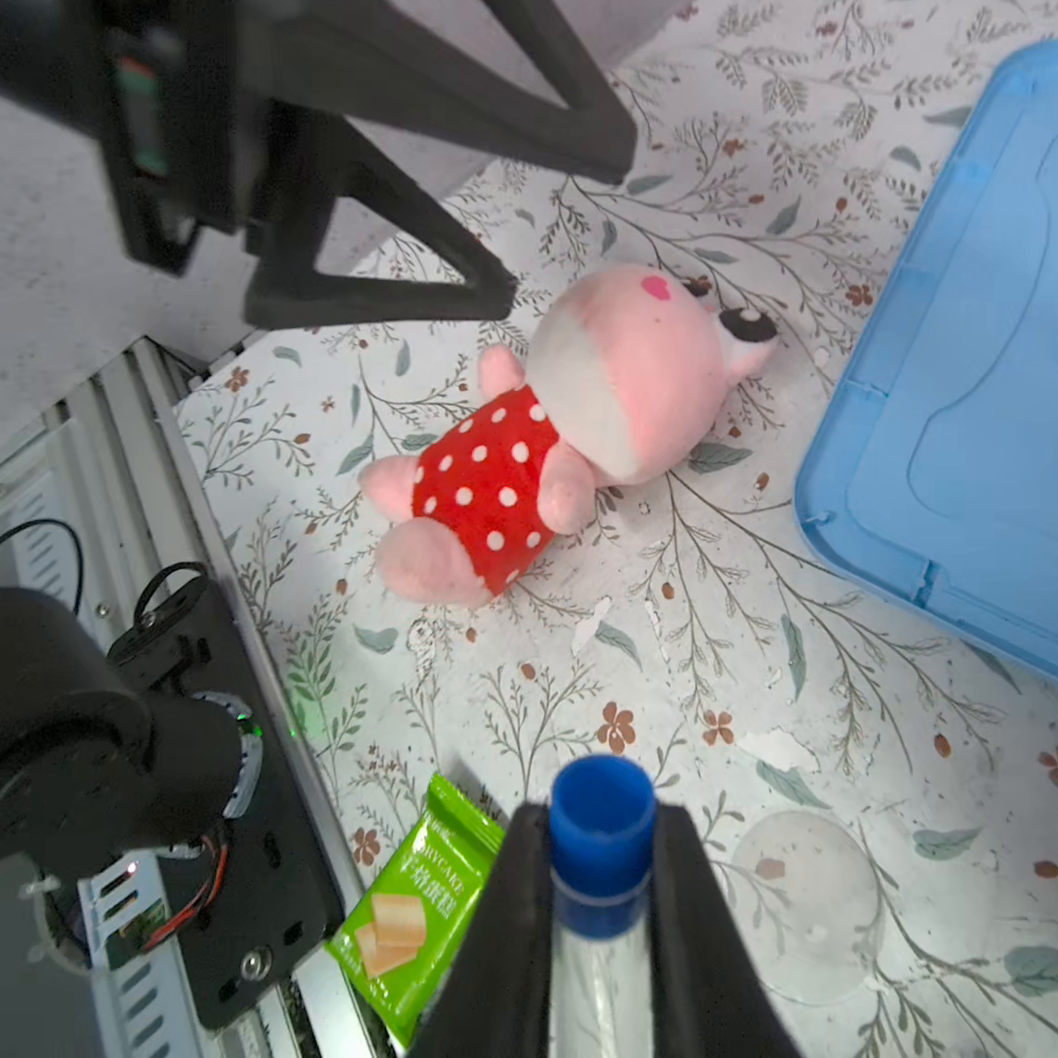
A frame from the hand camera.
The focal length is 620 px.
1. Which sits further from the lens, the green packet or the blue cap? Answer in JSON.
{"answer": "green packet"}
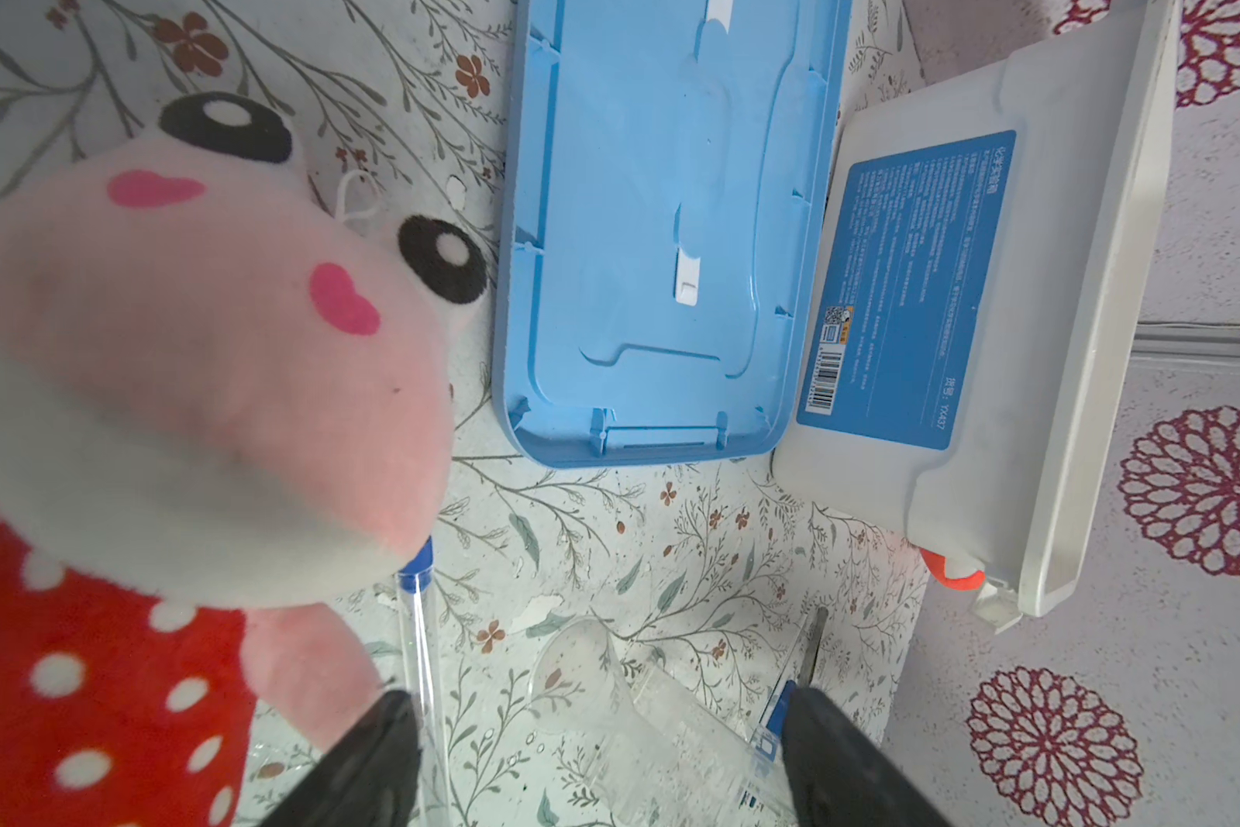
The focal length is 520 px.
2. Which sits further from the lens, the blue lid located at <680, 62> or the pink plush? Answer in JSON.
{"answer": "blue lid"}
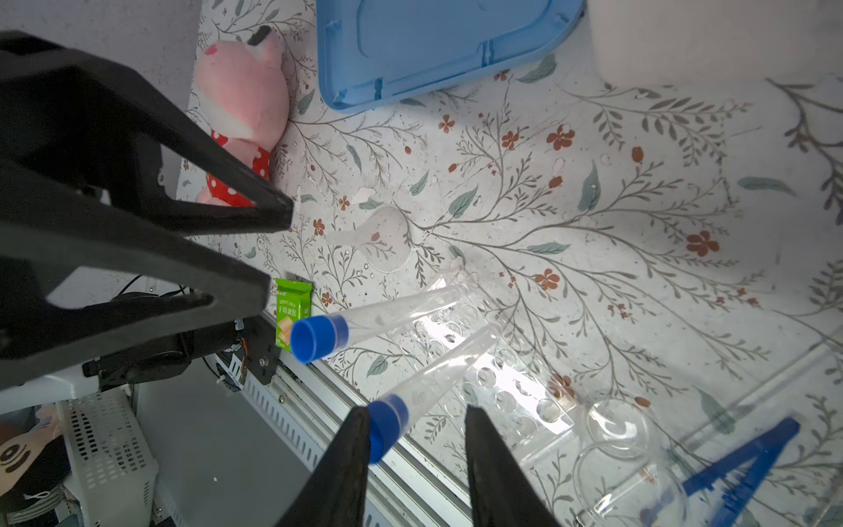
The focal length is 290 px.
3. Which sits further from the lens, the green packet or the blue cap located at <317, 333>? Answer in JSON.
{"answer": "green packet"}
